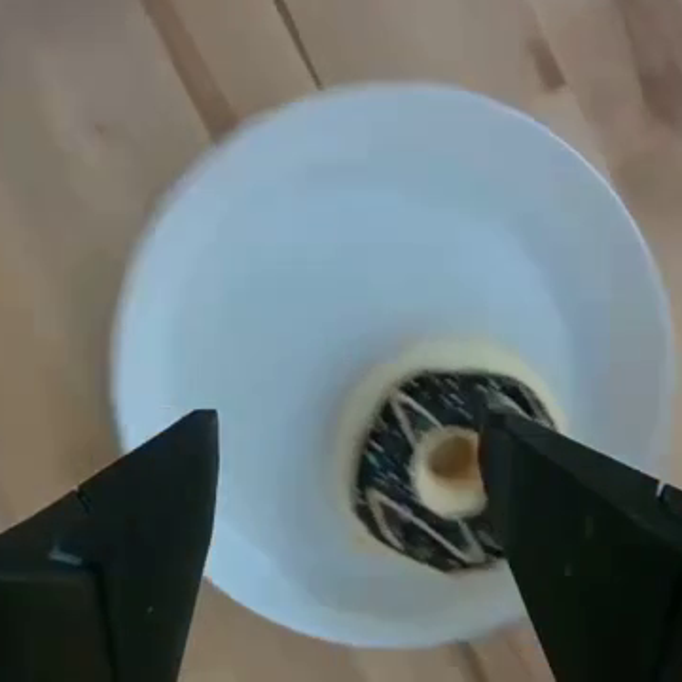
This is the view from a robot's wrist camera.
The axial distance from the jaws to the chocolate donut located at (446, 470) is 0.081 metres.
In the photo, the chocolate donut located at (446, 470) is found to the right of the gripper.
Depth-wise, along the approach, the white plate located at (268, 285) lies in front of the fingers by 0.120 metres.
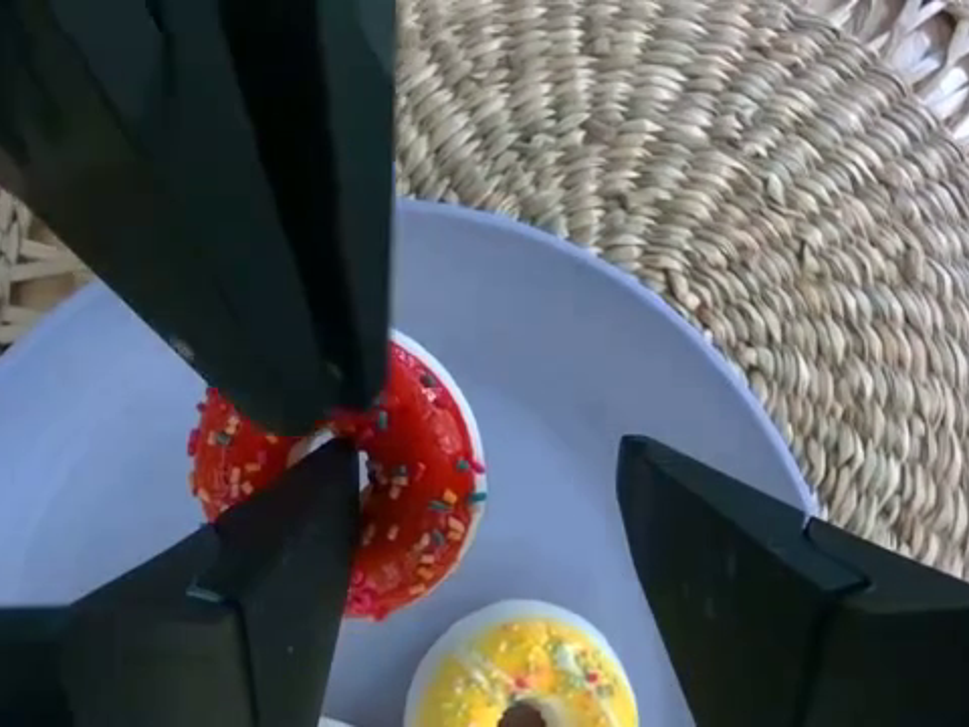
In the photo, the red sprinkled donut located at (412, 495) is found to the left of the gripper.
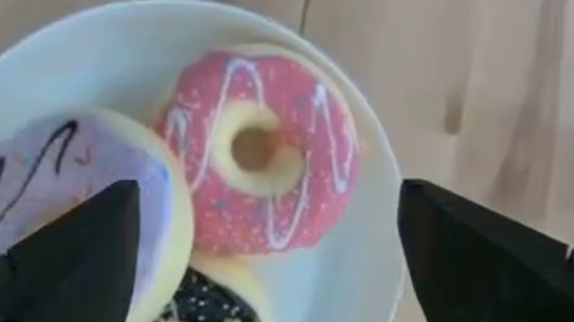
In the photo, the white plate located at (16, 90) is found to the left of the gripper.
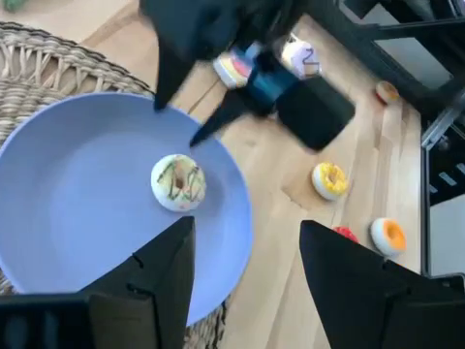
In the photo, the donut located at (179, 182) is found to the left of the gripper.
